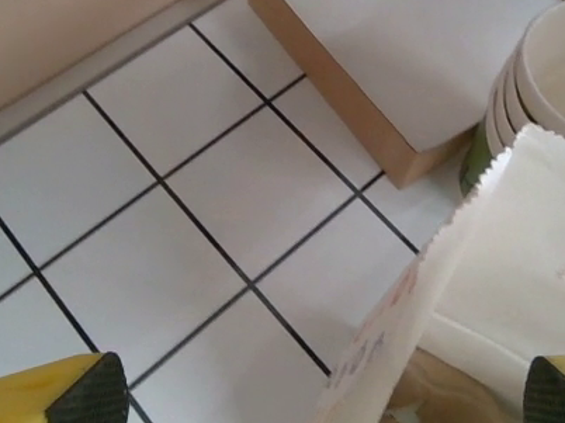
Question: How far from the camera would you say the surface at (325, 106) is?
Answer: roughly 16.6in

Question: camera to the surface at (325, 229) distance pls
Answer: roughly 15.3in

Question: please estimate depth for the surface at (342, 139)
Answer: roughly 16.2in

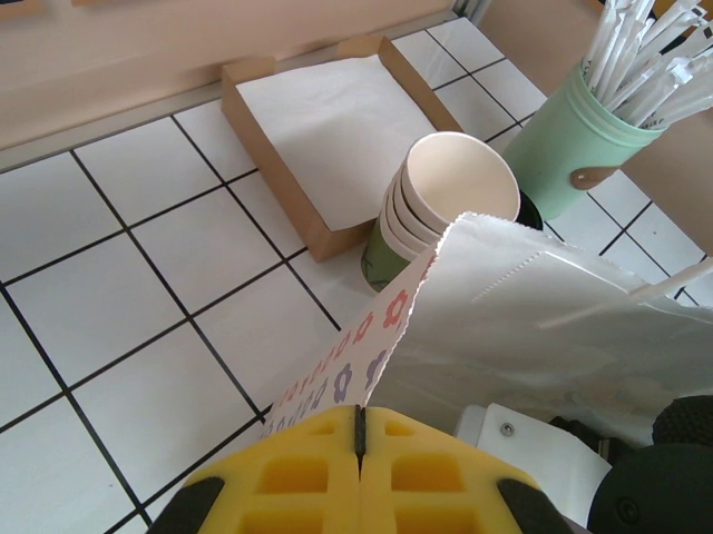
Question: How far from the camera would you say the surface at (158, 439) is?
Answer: roughly 12.7in

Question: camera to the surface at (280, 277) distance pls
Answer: roughly 16.0in

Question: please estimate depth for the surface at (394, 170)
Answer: roughly 18.2in

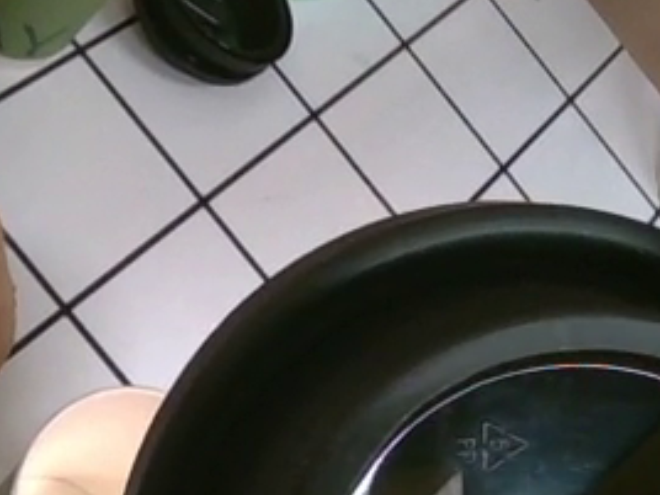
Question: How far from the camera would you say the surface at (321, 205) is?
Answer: roughly 21.5in

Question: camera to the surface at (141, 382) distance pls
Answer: roughly 17.5in

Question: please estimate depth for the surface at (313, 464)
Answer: roughly 3.6in

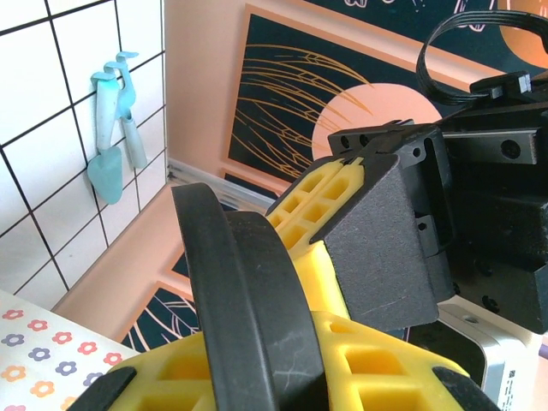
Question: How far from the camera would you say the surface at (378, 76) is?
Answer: roughly 21.7in

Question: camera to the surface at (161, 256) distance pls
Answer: roughly 26.9in

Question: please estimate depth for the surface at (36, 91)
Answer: roughly 14.0in

